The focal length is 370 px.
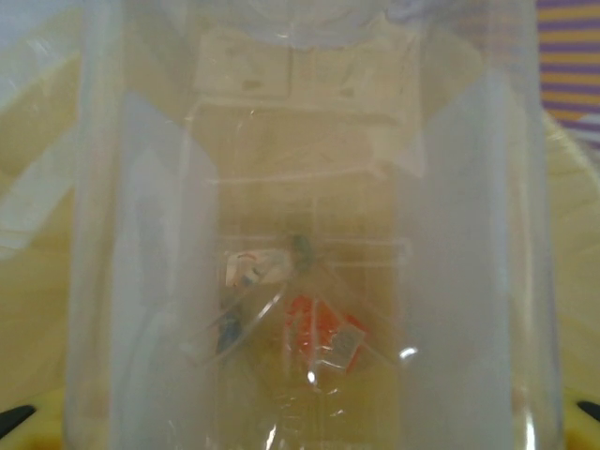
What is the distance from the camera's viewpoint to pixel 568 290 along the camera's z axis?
16.9 cm

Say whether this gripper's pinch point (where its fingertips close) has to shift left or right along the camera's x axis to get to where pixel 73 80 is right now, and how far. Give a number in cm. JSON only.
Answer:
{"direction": "left", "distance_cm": 8.2}

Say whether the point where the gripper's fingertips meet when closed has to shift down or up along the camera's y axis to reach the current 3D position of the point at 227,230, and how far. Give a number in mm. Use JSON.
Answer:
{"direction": "up", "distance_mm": 33}

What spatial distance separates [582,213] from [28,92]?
0.699ft

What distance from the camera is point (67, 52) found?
0.416 feet

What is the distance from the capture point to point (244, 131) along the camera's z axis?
0.164 metres

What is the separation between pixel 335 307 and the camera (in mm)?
145

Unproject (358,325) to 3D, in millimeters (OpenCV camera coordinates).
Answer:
(25, 39, 143)

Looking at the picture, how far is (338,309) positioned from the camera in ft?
0.474

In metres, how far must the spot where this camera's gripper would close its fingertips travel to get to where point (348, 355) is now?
0.052

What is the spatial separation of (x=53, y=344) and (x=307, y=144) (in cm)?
15.1

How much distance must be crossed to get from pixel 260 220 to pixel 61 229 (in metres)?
0.098

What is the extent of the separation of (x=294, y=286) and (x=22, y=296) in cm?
12.0

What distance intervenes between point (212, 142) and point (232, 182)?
20mm

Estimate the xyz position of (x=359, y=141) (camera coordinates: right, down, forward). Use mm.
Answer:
(29, -39, 169)

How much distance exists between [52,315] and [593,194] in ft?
0.795

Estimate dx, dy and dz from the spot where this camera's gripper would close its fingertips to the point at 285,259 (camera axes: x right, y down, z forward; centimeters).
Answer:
(-0.6, -2.2, 5.7)

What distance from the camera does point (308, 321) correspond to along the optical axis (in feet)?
0.466

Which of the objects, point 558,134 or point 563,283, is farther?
point 563,283

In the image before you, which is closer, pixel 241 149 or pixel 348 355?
pixel 348 355

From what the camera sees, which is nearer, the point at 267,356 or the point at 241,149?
the point at 267,356

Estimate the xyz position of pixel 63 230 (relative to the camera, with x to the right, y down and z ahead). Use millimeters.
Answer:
(-111, 2, 174)

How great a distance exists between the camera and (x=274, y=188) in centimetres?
15.8

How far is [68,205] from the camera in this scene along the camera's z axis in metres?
0.170

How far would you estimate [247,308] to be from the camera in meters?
0.142
